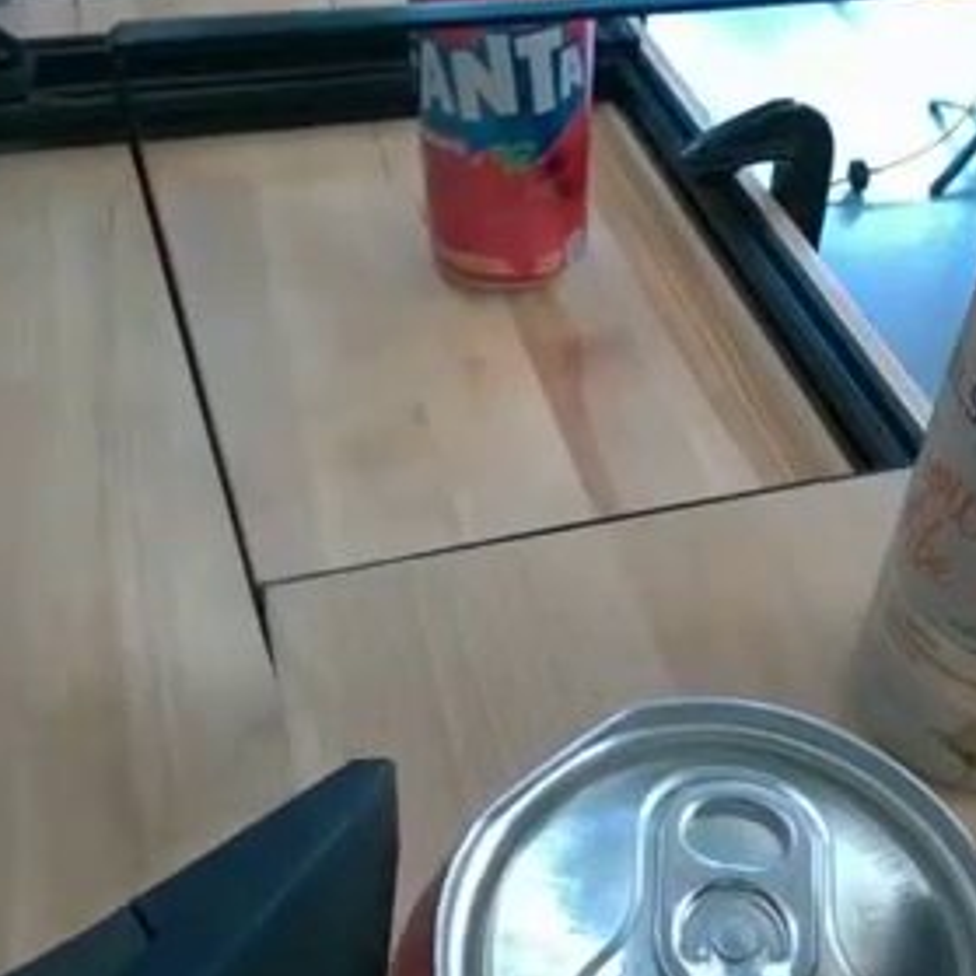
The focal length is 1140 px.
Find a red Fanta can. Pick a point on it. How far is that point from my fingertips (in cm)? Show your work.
Where the fingertips would meet: at (727, 811), depth ≈ 10.9 cm
Red Fanta can: at (501, 71), depth ≈ 39.0 cm
Forward = object depth - fingertip depth = 39.0 - 10.9 = 28.1 cm
Right of the fingertips ≈ -5.0 cm
Down from the fingertips ≈ -20.7 cm
Straight-line distance = sqrt(forward^2 + right^2 + down^2) = sqrt(28.1^2 + (-5.0)^2 + (-20.7)^2) = 35.3 cm
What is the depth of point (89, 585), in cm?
34.7
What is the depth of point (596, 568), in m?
0.304
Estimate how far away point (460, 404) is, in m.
0.415
